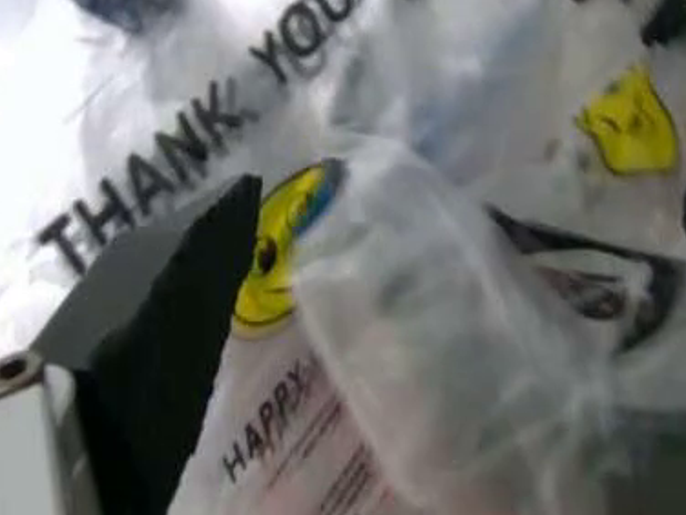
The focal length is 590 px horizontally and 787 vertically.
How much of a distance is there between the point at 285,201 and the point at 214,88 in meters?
0.074

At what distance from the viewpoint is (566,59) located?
285 millimetres

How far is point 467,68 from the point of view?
0.862ft

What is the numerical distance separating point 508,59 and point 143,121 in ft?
0.787

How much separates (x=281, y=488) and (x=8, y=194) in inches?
8.24

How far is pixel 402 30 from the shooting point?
259 millimetres

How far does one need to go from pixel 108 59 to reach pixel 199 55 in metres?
0.055

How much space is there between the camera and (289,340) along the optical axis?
16.29 inches

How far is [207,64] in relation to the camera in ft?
1.339

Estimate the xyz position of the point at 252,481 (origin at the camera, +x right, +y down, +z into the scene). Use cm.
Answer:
(-5.5, 10.5, 39.1)

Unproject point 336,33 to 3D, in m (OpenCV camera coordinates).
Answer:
(-0.004, -0.121, 0.424)

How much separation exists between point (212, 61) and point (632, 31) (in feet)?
0.879

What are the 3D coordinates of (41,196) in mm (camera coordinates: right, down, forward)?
(-176, -28, 372)

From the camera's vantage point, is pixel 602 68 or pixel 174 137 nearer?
pixel 602 68

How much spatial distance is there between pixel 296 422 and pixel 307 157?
0.447 feet

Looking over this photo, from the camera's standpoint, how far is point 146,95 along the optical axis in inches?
15.63

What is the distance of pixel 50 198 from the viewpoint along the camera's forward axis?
0.373m

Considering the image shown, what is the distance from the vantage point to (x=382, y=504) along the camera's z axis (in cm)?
41.2

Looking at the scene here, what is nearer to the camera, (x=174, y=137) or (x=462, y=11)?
(x=462, y=11)

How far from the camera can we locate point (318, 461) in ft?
1.331
